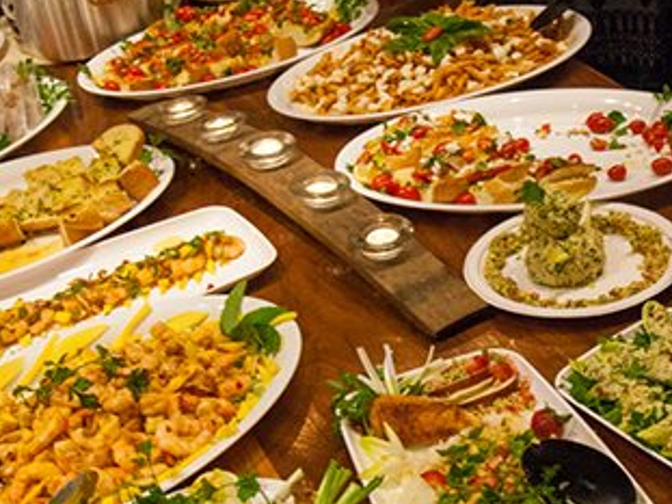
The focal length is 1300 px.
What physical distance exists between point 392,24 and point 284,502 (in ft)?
6.49

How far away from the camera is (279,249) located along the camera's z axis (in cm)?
288

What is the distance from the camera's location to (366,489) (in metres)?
2.05

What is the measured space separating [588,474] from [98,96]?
7.34 feet

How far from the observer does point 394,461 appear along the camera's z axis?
6.95 feet

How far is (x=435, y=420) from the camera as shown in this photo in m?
2.17

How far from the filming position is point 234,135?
3283 millimetres

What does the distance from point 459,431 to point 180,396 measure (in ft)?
1.78

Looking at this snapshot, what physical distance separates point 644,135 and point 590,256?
583mm

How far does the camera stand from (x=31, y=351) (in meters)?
2.68

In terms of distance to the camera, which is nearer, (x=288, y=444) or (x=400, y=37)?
(x=288, y=444)

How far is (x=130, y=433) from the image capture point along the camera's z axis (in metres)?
2.36

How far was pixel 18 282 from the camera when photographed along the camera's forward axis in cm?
292

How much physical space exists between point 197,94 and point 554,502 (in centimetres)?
198

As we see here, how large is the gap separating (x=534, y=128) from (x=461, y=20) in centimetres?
59

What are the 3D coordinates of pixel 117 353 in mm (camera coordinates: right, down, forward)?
(-407, 189, 2527)

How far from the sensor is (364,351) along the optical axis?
7.92 feet

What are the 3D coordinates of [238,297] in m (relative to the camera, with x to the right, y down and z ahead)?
(-0.18, 0.09, 2.56)

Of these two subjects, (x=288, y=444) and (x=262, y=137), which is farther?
(x=262, y=137)

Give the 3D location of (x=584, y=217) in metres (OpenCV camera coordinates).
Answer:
(0.50, -0.07, 2.58)
